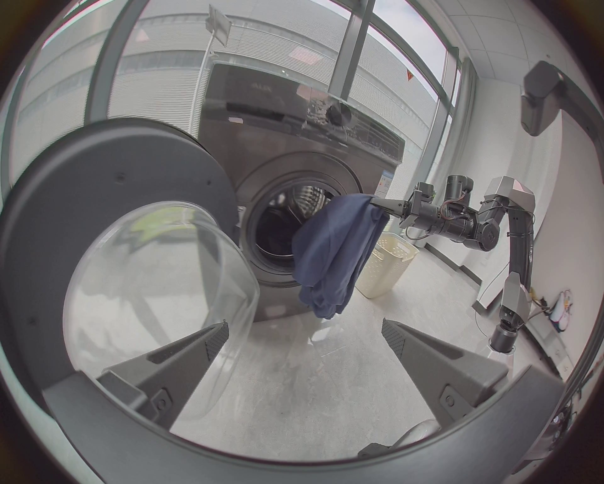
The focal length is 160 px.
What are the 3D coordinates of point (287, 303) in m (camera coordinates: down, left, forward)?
(0.261, 0.061, 0.660)

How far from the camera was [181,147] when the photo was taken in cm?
13.5

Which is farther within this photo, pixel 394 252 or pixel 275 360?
pixel 394 252

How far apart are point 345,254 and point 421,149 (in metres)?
2.19

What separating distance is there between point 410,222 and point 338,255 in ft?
0.53

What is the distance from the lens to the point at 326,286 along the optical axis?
379 millimetres

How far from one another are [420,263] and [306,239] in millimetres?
1882

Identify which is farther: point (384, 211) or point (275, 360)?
point (275, 360)

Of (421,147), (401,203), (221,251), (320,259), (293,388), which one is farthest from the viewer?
(421,147)

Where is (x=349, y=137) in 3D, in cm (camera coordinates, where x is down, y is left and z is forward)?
(-26.4, -12.1, 36.3)

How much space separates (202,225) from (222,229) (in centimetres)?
9.0

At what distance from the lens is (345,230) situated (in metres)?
0.34

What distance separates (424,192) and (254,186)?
362 millimetres

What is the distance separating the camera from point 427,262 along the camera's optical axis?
1.73 metres

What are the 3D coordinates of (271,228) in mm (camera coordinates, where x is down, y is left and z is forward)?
(-58, 132, 708)

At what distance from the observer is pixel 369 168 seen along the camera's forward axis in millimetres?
446

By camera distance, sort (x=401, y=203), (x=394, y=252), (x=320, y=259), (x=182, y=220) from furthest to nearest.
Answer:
1. (x=394, y=252)
2. (x=320, y=259)
3. (x=401, y=203)
4. (x=182, y=220)

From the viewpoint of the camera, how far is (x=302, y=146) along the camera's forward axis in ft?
1.13

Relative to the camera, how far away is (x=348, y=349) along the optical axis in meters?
0.65

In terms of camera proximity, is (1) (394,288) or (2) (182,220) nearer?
(2) (182,220)

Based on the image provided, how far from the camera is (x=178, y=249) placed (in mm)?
175

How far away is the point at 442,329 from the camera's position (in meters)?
0.83

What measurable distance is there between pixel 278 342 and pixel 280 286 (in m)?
0.26
